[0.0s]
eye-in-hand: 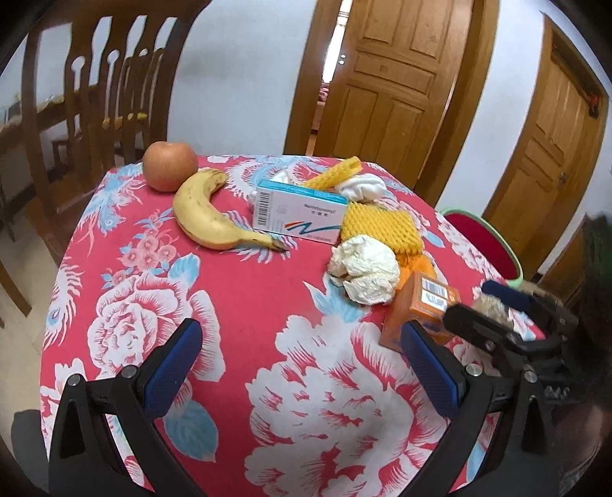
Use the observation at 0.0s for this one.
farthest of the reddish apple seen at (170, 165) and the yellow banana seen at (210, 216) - the reddish apple
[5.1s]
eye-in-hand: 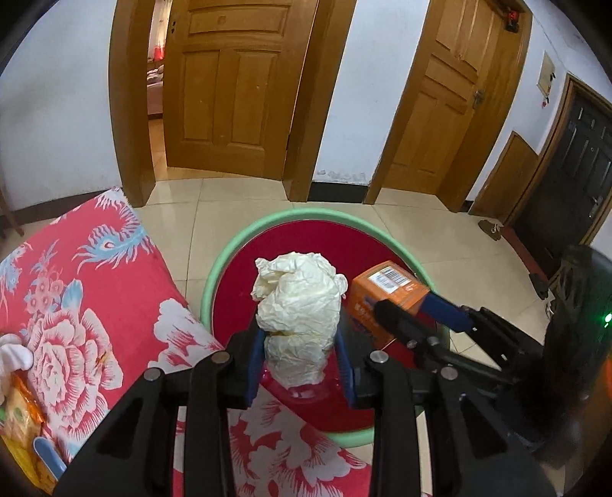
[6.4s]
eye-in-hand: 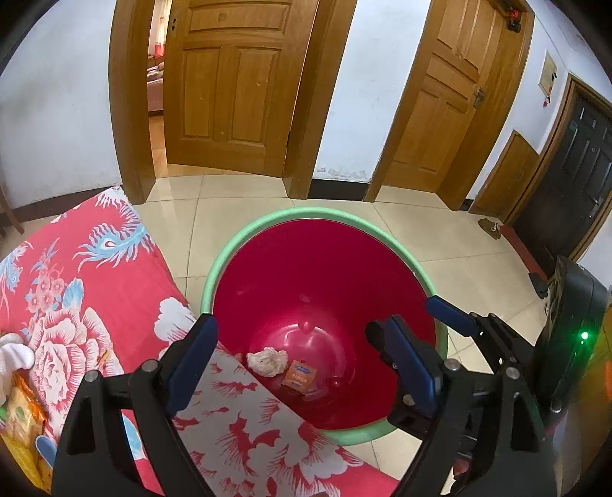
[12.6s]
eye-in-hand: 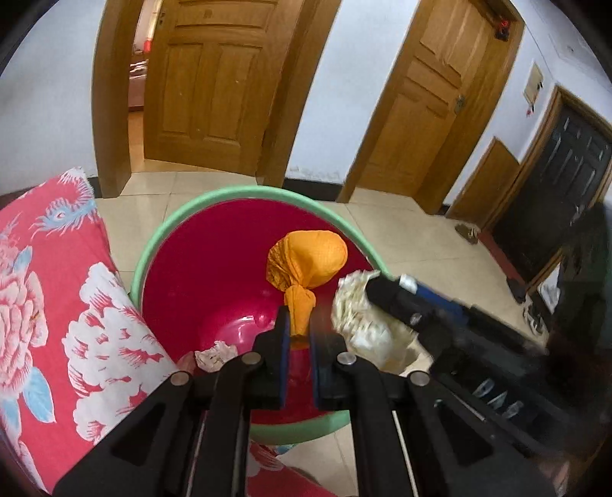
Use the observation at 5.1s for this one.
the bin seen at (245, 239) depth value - 23.7 centimetres
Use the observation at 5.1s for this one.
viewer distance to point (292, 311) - 9.2 centimetres
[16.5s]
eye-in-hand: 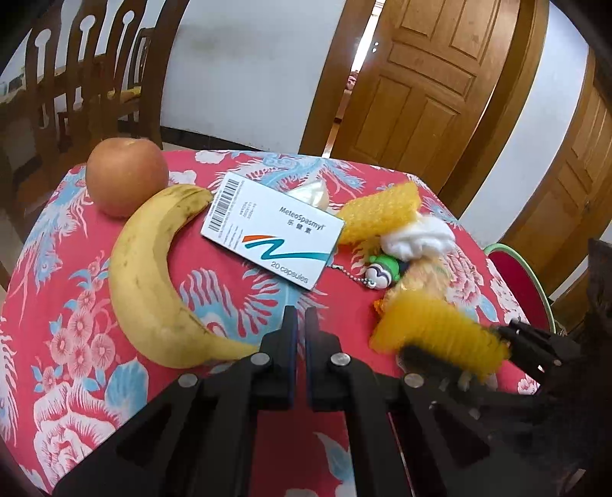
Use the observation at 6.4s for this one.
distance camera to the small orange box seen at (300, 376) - 34.3 centimetres
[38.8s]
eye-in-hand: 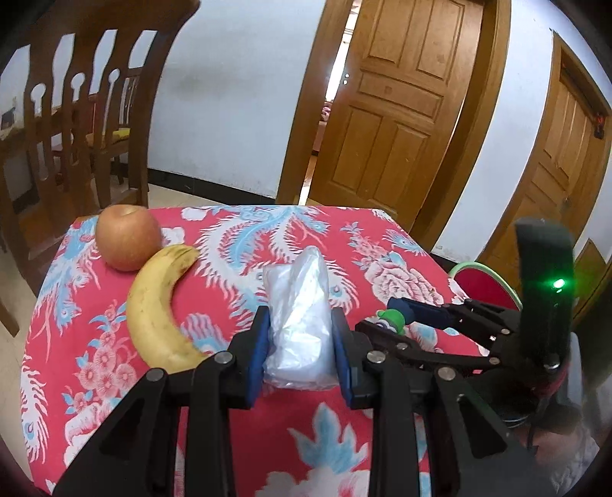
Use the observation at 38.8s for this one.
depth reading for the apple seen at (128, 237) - 16.9 centimetres
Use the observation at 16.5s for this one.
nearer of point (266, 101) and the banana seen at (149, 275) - the banana seen at (149, 275)
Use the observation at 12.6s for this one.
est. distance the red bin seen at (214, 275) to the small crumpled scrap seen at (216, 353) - 13.2 centimetres
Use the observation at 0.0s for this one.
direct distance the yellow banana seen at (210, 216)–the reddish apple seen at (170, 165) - 10.7 centimetres
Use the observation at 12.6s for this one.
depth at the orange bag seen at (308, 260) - 12.0 centimetres
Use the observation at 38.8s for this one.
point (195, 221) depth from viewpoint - 29.3 centimetres
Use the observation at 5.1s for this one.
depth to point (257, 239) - 25.0 centimetres
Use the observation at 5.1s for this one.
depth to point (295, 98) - 99.9 centimetres
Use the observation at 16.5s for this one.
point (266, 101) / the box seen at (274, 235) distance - 120.9 centimetres
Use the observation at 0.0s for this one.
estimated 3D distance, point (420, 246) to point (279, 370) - 17.7 centimetres
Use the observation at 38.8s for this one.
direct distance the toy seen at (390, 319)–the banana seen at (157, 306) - 17.9 centimetres
